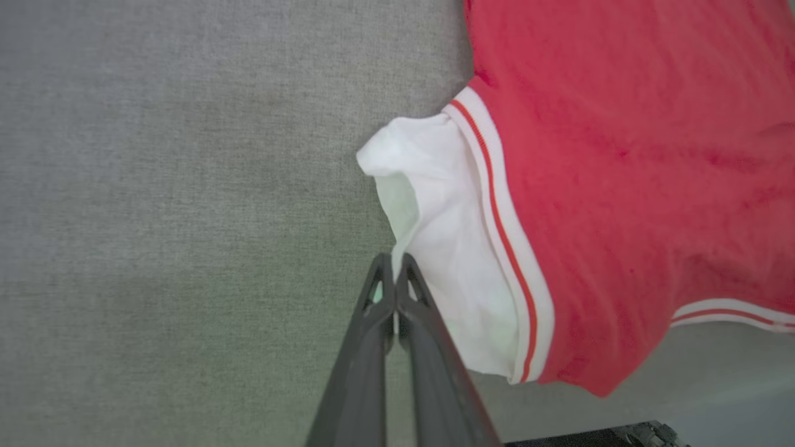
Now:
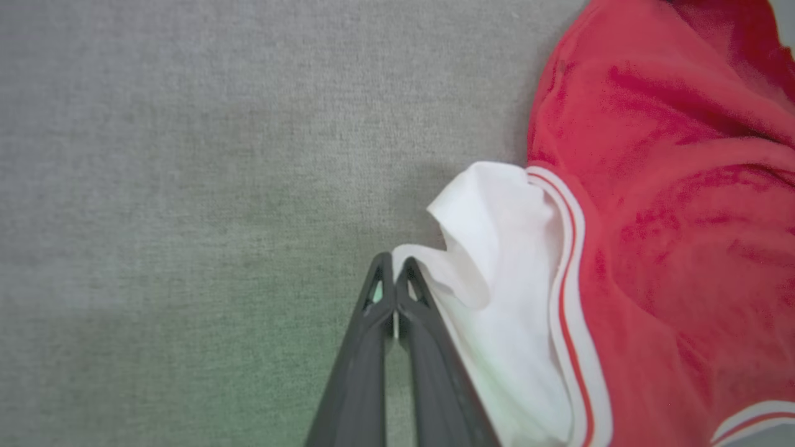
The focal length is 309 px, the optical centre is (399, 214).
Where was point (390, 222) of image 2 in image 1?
[393, 85]
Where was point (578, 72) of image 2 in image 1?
out of view
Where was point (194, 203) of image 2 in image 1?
[231, 51]
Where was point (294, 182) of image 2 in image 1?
[313, 43]
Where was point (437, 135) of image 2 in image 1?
[439, 19]
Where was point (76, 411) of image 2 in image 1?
[122, 205]
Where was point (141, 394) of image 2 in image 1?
[177, 196]
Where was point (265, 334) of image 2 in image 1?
[282, 160]
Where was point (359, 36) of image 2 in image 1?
out of view
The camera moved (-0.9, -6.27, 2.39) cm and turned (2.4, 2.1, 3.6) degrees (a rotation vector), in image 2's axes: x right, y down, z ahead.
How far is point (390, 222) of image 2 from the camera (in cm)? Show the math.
Same point in image 1: (393, 85)
Lens distortion: small
Corrected for the turn = (393, 85) rotated by (-2.4, -2.1, -3.6) degrees = (374, 101)
Shift in y = 101 - 222 = -121 px
Pixels from centre = 101 - 214 = -113 px
Depth = (focal length · move down - pixels from centre · move ahead) / shift = (309 · (-6.27) - (-113) · 2.39) / (-121) = (-1937.43 - (-270.07)) / (-121) = -1667.36 / (-121) = 13.8 cm
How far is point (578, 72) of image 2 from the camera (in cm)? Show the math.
Same point in image 1: out of view, so can't triangulate
Depth ≈ 16.2 cm
